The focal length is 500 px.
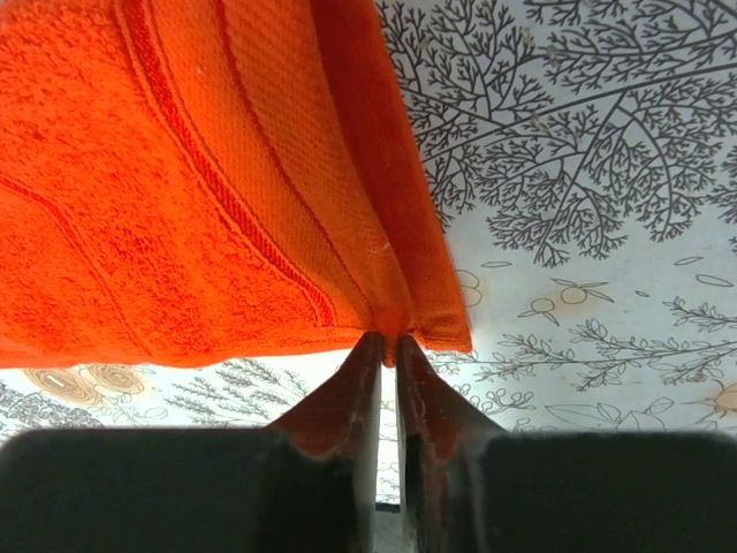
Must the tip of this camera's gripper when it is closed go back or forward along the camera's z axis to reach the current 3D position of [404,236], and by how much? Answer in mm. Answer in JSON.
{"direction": "back", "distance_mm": 19}

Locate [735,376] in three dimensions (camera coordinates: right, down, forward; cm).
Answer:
(10.7, 2.9, 13.9)

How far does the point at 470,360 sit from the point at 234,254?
0.268 ft

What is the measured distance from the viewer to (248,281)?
147mm

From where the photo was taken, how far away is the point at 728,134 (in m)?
0.094

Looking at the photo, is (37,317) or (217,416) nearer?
(37,317)

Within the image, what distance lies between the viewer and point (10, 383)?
0.268m

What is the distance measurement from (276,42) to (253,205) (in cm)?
4.1

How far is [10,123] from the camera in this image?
12.3cm

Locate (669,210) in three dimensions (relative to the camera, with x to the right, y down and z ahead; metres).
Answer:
(0.067, -0.015, 0.108)

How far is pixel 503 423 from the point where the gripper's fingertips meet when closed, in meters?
0.069

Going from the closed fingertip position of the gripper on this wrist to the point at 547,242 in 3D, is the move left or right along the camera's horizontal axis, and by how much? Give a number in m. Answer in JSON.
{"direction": "right", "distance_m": 0.039}

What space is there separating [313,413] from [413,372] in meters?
0.028

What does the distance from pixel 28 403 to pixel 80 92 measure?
0.240 metres

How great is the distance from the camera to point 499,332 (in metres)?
0.150

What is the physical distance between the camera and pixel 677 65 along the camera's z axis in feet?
0.289

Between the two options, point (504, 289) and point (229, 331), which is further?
point (229, 331)

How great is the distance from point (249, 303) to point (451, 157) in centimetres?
7.8

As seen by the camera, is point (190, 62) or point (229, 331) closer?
point (190, 62)

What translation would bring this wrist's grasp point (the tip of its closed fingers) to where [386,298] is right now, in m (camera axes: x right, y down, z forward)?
(-0.001, -0.013, -0.006)

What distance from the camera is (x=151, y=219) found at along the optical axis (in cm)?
13.9

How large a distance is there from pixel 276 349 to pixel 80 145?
0.086 m

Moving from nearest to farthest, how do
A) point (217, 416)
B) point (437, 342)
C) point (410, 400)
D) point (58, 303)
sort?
point (410, 400), point (437, 342), point (58, 303), point (217, 416)

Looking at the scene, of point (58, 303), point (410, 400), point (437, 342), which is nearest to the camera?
point (410, 400)

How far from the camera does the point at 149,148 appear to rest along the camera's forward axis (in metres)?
0.121

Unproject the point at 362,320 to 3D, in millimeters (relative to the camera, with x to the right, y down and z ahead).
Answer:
(-2, 13, 151)

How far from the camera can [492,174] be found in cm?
11.3
